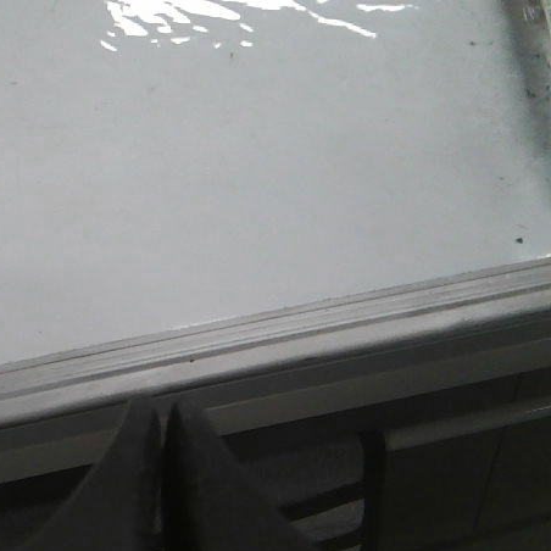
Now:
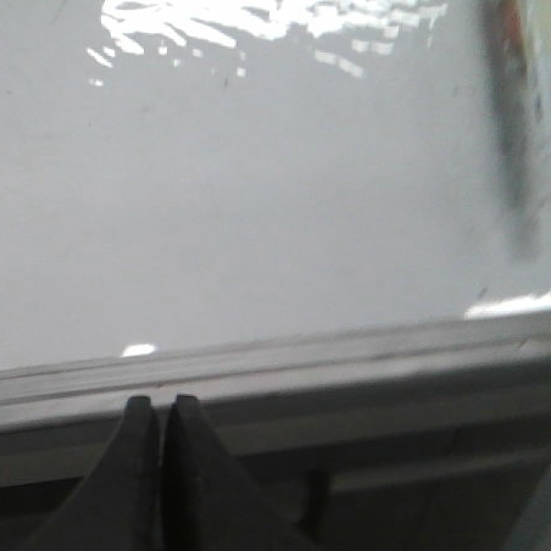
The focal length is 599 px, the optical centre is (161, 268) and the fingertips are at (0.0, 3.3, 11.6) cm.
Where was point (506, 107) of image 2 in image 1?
[527, 58]
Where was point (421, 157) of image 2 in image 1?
[441, 112]
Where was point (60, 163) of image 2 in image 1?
[71, 150]
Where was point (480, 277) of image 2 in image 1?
[515, 224]
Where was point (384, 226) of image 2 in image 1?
[409, 181]
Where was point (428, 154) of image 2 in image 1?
[448, 108]
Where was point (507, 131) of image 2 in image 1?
[529, 80]
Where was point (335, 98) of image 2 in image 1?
[346, 61]
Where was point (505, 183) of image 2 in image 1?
[532, 130]
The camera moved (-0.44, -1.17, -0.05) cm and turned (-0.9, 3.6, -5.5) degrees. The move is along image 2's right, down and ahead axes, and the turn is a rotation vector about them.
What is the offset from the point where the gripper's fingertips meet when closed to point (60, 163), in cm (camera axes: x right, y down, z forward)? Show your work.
In image 1: (71, 150)
Lens distortion: small
Without the rotation = (71, 150) rotated by (0.9, -3.6, 5.5) degrees = (44, 129)
Disparity in y = 129 - 163 = -34 px
Pixels from centre = 129 - 268 = -139 px
Depth = (focal length × move down - pixels from centre × move ahead) / disparity = (599 × (-1.17) - (-139) × (-0.05)) / (-34) = (-700.83 - 6.95) / (-34) = -707.78 / (-34) = 20.8 cm
Right of the camera = (x - centre x) × depth / focal length = (60 - 161) × 20.8 / 599 = -3.5 cm
Down from the camera = (y - centre y) × depth / focal length = (163 - 268) × 20.8 / 599 = -3.6 cm
Offset = (right, down, depth) - fingertips = (-3.5, -3.6, 20.8) - (0.0, 3.3, 11.6) = (-3.5, -6.9, 9.2) cm
Would the fingertips close on that exact spot? no
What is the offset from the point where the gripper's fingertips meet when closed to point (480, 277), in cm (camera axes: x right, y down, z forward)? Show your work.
In image 1: (515, 224)
Lens distortion: small
Without the rotation = (515, 224) rotated by (0.9, -3.6, 5.5) degrees = (469, 247)
Disparity in y = 247 - 277 = -30 px
Pixels from centre = 247 - 268 = -21 px
Depth = (focal length × move down - pixels from centre × move ahead) / disparity = (599 × (-1.17) - (-21) × (-0.05)) / (-30) = (-700.83 - 1.05) / (-30) = -701.88 / (-30) = 23.4 cm
Right of the camera ≈ 12.3 cm
Down from the camera ≈ 0.4 cm
Offset = (right, down, depth) - fingertips = (12.3, 0.4, 23.4) - (0.0, 3.3, 11.6) = (12.3, -2.9, 11.8) cm
Would the fingertips close on that exact spot? no
